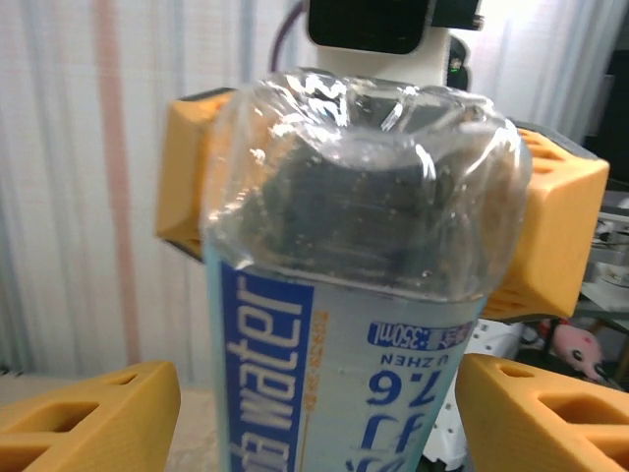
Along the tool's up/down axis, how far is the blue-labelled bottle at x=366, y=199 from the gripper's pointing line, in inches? 2.1 up
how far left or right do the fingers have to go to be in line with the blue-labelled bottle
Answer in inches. 0.3 to the right
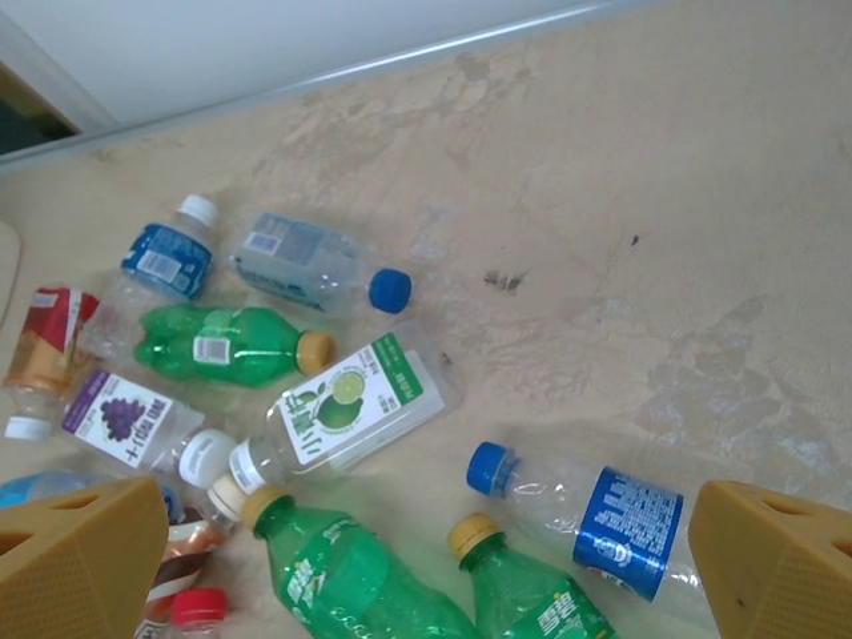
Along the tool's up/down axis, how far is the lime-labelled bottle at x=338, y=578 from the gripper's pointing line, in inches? 7.1 down
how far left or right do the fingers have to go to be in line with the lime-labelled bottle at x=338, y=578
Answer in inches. 1.9 to the left
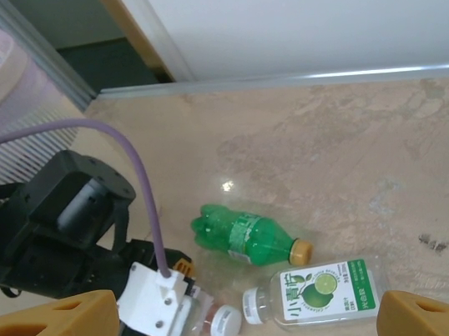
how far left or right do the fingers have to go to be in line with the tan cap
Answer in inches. 2.4 to the right
